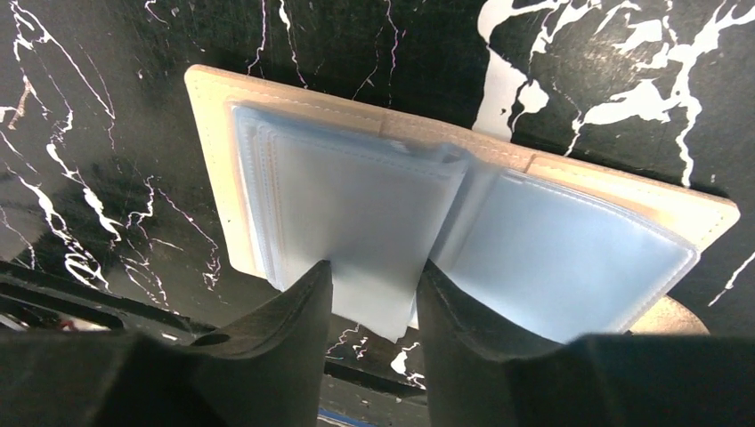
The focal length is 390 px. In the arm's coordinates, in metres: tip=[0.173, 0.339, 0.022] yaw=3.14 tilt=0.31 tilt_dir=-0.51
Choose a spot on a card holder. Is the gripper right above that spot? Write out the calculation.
Card holder: pixel (368, 202)
Going straight down, the gripper lands at: (373, 266)
Gap right in the picture ≈ 0.000 m
Gap up in the picture ≈ 0.036 m
Picture right, in the arm's axes = (cos(yaw), sin(yaw)) = (cos(3.14), sin(3.14)) = (-1.000, 0.002)
Picture up, in the arm's axes = (-sin(yaw), cos(yaw)) = (-0.002, -1.000)
Move = gap right × picture right + gap up × picture up = 0.000 × (-1.000, 0.002) + 0.036 × (-0.002, -1.000) = (0.000, -0.036) m
New position = tip + move = (0.173, 0.339) + (0.000, -0.036) = (0.173, 0.303) m
Length of the move = √(0.000² + (-0.036)²) = 0.036 m
Lined up (within 0.02 m)? 0.036 ≥ 0.02, so no
